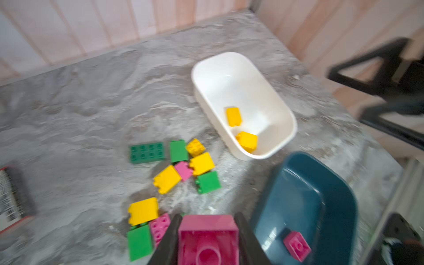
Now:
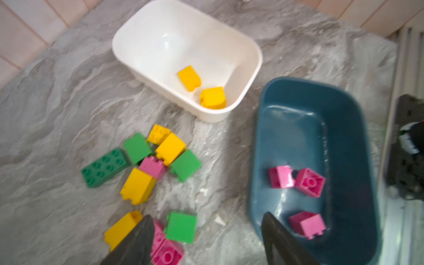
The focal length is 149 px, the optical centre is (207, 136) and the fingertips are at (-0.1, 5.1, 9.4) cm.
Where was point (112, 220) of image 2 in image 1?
[134, 196]
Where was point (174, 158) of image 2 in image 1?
[202, 172]
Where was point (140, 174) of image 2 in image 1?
[173, 172]
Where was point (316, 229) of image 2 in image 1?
out of view
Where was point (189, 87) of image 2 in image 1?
[230, 122]
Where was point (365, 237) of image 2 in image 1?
out of view
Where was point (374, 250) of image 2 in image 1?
out of view
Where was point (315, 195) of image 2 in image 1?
[298, 258]
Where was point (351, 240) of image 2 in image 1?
out of view
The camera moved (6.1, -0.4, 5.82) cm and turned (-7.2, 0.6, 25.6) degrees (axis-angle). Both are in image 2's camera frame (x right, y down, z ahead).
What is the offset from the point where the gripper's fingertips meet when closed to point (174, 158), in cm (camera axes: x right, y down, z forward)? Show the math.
Match in image 1: (202, 172)
Lens distortion: small
Corrected for the turn = (202, 172) rotated by (7.2, -0.6, -25.6) degrees = (212, 152)
Disparity in x = 212 - 174 = 38 px
Pixels from centre = 212 - 207 = 5 px
Depth = (focal length × move right - pixels from centre × move ahead) / disparity = (149 × 6.1 - 5 × 5.82) / 38 = (908.9 - 29.1) / 38 = 879.8 / 38 = 23.2 cm
Right of the camera ≈ -5.2 cm
Down from the camera ≈ 3.2 cm
Offset = (right, down, depth) - fingertips = (-5.2, 3.2, 23.2) - (-0.1, 5.1, 9.4) = (-5.1, -1.9, 13.8) cm
Between the fingers? no
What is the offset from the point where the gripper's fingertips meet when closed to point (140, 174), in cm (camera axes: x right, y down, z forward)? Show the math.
Match in image 1: (173, 172)
Lens distortion: small
Corrected for the turn = (173, 172) rotated by (7.2, -0.6, -25.6) degrees = (187, 164)
Disparity in x = 187 - 140 = 47 px
Pixels from centre = 187 - 207 = -20 px
Depth = (focal length × move right - pixels from centre × move ahead) / disparity = (149 × 6.1 - (-20) × 5.82) / 47 = (908.9 - (-116.4)) / 47 = 1025.3 / 47 = 21.8 cm
Right of the camera ≈ -9.8 cm
Down from the camera ≈ 5.2 cm
Offset = (right, down, depth) - fingertips = (-9.8, 5.2, 21.8) - (-0.1, 5.1, 9.4) = (-9.7, 0.1, 12.4) cm
Between the fingers? no
